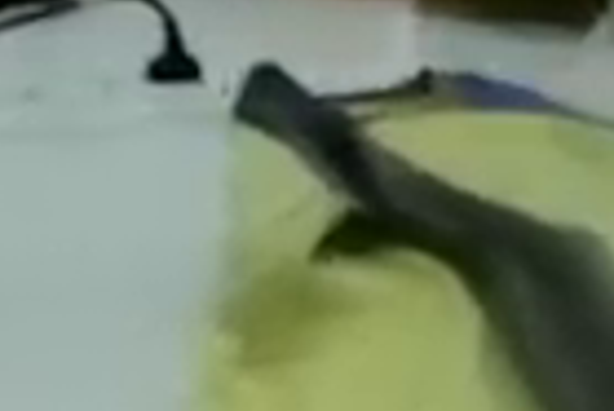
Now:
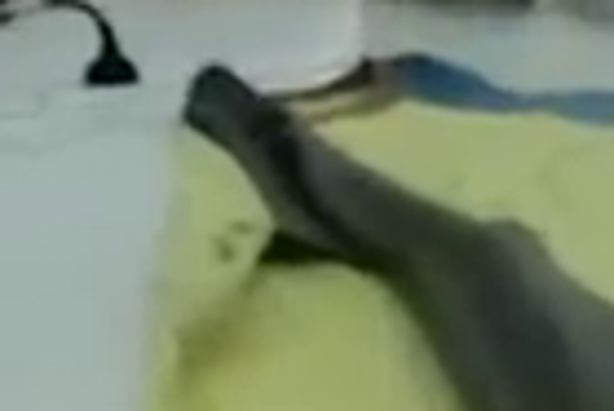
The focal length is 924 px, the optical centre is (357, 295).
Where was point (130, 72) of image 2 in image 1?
[193, 69]
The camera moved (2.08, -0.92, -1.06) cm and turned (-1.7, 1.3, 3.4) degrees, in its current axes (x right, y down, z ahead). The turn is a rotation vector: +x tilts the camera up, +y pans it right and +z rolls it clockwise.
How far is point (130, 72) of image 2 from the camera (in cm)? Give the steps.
Match in image 1: (193, 69)
Lens distortion: too large to triangulate
Estimated depth ≈ 56.9 cm
